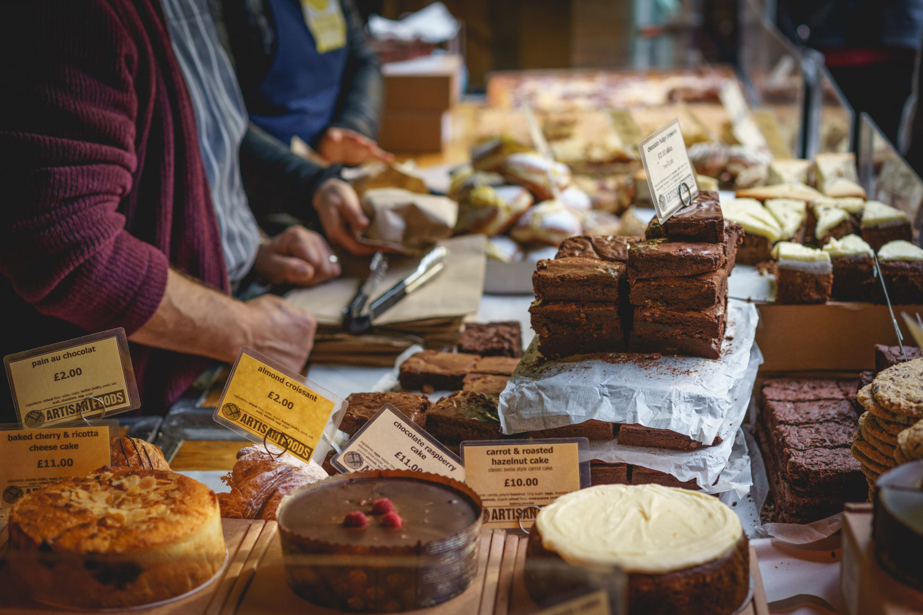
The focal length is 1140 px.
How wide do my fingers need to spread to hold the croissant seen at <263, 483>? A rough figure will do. Roughly 9 centimetres.
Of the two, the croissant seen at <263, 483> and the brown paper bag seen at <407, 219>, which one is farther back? The brown paper bag is deeper.
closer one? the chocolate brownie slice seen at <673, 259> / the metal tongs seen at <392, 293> The chocolate brownie slice is in front.
